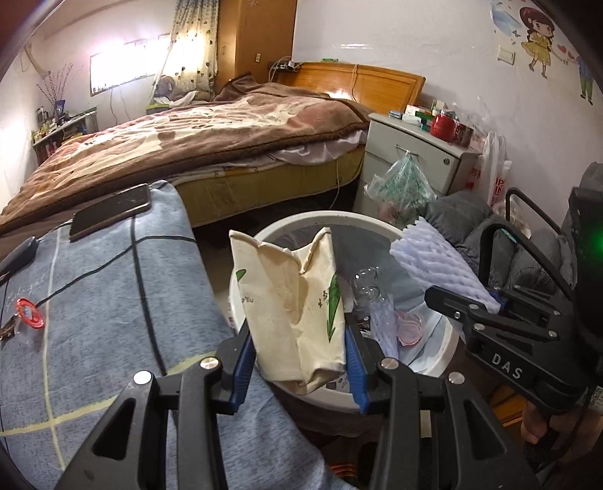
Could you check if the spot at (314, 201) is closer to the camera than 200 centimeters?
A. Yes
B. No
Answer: A.
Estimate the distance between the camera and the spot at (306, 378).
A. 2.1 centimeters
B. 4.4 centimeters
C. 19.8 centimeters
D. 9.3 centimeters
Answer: D.
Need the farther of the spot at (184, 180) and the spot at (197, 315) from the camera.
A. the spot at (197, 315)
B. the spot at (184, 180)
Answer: B.
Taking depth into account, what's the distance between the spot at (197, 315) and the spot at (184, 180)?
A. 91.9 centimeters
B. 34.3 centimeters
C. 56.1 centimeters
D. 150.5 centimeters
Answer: C.
